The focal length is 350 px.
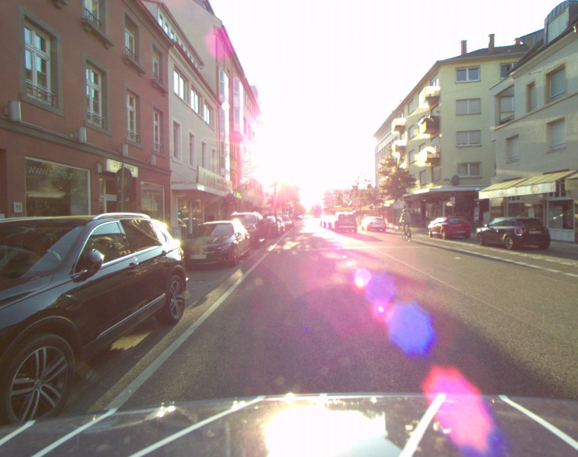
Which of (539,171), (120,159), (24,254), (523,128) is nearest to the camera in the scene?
(24,254)

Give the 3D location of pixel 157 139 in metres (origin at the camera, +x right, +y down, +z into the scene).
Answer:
(-5.87, -4.10, 16.70)

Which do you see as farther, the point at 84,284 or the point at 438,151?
the point at 438,151

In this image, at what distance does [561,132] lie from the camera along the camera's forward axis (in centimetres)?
1712

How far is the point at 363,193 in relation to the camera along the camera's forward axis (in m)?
55.5

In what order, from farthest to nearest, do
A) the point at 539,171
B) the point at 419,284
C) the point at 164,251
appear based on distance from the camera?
the point at 539,171
the point at 419,284
the point at 164,251

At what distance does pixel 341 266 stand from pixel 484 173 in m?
27.6

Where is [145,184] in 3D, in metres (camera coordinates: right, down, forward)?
(-5.78, -1.85, 15.16)

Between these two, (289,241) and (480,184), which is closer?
(289,241)

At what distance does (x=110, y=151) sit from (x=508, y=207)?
23.0 metres

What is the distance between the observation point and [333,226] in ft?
103

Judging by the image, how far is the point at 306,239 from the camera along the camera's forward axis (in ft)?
75.1

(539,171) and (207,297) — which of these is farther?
(539,171)

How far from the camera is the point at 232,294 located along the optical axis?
25.6 feet

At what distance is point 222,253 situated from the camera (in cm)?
1097

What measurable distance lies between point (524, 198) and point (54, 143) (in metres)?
23.1

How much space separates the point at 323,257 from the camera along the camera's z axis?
1319cm

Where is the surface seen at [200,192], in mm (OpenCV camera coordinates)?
(-4516, -1909, 19111)

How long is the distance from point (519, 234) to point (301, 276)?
1034 centimetres

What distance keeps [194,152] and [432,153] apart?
2336 cm

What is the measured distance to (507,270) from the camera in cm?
955

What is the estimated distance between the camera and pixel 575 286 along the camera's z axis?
289 inches

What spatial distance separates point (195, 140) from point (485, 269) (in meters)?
17.5
